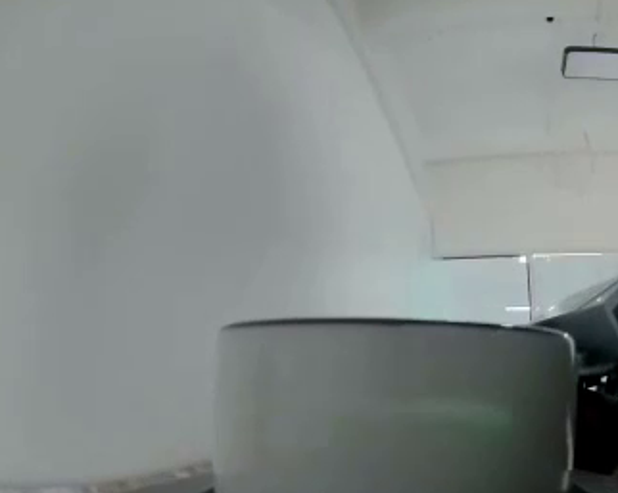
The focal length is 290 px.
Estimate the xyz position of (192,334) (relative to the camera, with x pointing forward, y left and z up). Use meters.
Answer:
(0.531, 0.222, -0.155)

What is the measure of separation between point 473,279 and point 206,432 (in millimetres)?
2597

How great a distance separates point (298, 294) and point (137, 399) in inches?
19.03

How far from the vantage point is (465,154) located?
8.476 feet

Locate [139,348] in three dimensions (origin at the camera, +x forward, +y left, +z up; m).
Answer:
(0.444, 0.283, -0.148)

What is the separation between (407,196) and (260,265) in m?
1.434

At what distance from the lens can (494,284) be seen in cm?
232.3

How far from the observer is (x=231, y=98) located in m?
0.691

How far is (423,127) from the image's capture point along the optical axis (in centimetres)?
241.1

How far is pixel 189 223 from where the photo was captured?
22.35 inches

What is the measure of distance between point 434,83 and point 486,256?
1.549 meters

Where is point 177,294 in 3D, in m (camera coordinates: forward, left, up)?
(0.523, 0.238, -0.077)

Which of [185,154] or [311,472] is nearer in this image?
[311,472]

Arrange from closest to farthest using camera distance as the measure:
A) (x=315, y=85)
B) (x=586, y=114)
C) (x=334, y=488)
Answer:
1. (x=334, y=488)
2. (x=315, y=85)
3. (x=586, y=114)

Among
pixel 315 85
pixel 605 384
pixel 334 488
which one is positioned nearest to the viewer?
pixel 334 488

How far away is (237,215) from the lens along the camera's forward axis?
0.670 meters

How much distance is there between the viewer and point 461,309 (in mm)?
2428

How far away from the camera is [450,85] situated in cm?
200.7

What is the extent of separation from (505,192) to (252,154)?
2.547 meters

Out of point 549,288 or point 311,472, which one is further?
point 549,288

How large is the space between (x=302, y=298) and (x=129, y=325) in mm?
467

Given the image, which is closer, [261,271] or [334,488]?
[334,488]

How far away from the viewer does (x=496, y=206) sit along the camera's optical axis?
237.4 centimetres
